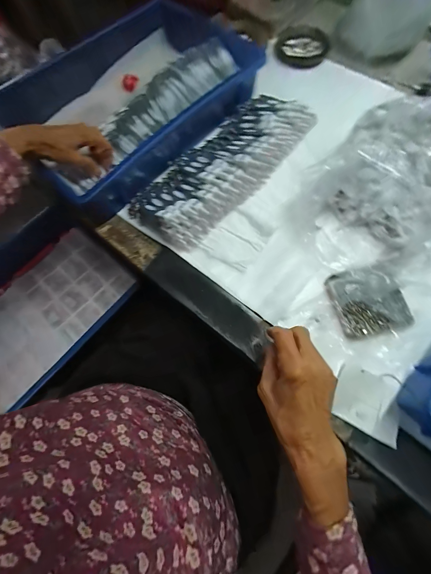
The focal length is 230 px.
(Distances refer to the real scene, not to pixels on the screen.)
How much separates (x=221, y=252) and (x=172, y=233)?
3.13 inches

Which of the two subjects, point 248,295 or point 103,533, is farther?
point 248,295

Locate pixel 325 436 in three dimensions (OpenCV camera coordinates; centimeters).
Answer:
(9.6, 13.1, 20.4)

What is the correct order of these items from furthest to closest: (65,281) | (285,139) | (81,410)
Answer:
(65,281) > (285,139) > (81,410)

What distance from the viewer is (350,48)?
56.6 centimetres

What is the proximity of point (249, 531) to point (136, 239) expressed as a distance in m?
0.511

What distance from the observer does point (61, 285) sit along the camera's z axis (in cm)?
55.8

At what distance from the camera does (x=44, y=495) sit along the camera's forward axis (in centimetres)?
18.0

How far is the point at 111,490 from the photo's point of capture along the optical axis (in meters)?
0.220

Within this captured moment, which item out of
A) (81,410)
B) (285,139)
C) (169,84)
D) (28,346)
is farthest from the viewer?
(28,346)

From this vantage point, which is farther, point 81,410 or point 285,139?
point 285,139

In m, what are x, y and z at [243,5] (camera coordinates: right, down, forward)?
(0.067, -0.664, 0.549)

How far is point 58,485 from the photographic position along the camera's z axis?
0.633ft

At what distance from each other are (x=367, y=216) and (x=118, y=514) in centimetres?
48.0

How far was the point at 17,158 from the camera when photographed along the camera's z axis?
0.296 m

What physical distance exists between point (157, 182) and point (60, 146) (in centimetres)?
14.1

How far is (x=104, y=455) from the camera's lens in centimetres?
24.4

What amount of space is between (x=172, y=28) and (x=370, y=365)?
31.74 inches

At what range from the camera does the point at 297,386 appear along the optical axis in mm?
198

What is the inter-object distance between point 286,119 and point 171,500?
1.716ft

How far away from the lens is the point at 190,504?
0.742ft

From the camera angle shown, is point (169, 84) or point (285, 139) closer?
point (285, 139)

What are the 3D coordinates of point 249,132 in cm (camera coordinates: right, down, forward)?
(5.7, -25.7, 38.9)
